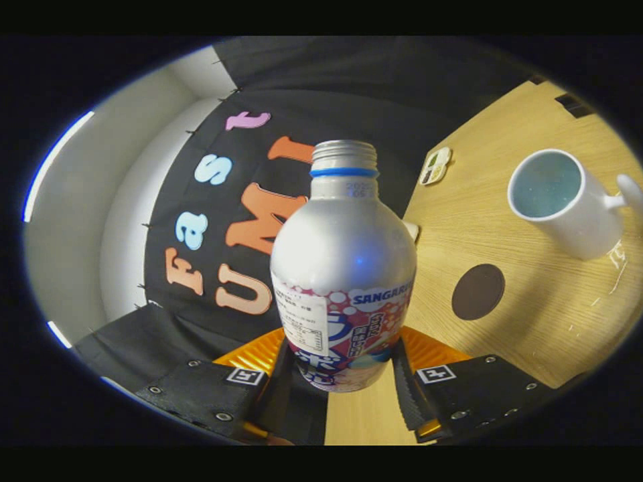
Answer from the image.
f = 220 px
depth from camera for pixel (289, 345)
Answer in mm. approximately 110 millimetres
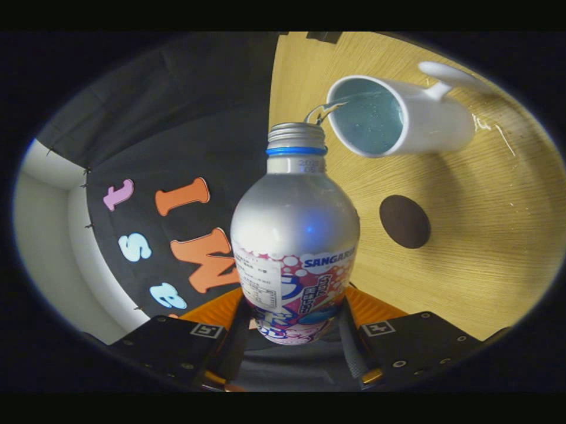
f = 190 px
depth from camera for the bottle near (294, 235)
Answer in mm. approximately 74 millimetres
